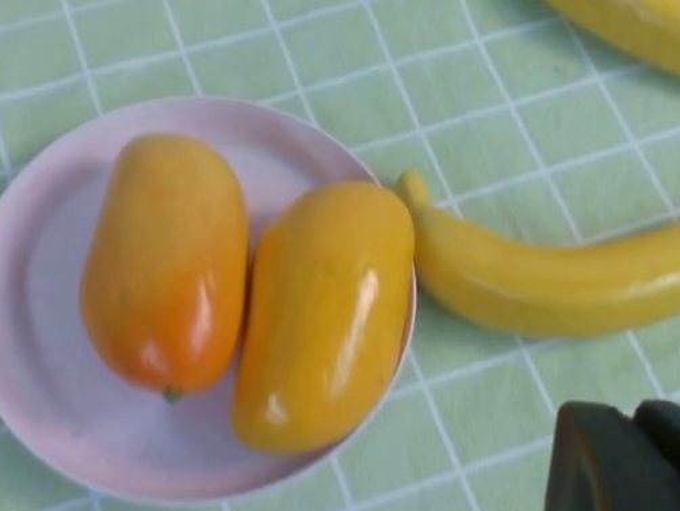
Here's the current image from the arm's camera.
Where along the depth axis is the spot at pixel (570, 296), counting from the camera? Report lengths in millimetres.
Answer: 332 millimetres.
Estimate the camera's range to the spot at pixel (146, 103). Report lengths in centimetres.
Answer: 37.3 centimetres.
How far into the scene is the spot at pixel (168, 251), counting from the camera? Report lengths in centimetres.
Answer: 29.7 centimetres.
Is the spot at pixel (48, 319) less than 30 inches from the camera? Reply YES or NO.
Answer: YES.
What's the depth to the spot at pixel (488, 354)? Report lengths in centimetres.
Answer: 35.7 centimetres.
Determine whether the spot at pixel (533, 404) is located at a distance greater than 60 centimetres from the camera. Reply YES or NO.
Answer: NO.
